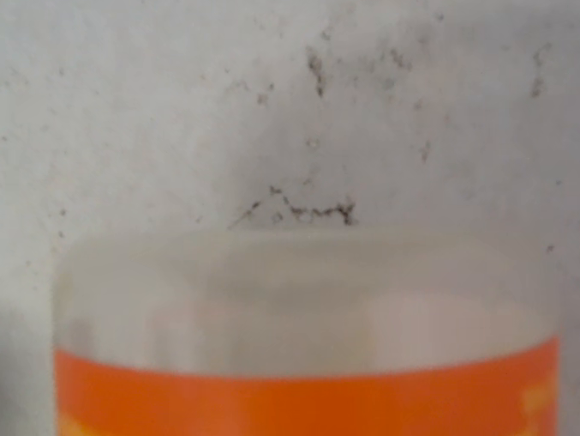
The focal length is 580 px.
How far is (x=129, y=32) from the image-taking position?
0.11 m

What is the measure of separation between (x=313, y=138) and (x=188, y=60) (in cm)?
2.7

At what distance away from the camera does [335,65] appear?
0.352 feet

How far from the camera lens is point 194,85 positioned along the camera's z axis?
11.1 centimetres

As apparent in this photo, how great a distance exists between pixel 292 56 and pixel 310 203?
25mm

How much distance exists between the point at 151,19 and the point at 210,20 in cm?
1.1

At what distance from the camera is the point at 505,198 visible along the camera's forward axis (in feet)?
0.33

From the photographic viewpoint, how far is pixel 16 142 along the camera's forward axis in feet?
0.38

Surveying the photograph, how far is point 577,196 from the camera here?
100 mm

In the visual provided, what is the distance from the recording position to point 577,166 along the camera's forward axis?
10.0cm

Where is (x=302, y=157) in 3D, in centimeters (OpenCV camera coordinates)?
(0.3, -1.0, 10.8)

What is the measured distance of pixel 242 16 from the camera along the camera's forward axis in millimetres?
110

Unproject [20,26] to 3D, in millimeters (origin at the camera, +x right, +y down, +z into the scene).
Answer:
(-52, -34, 117)

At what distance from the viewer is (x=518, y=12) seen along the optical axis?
10.3 cm

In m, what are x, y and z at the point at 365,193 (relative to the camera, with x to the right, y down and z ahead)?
(0.014, -0.004, 0.106)
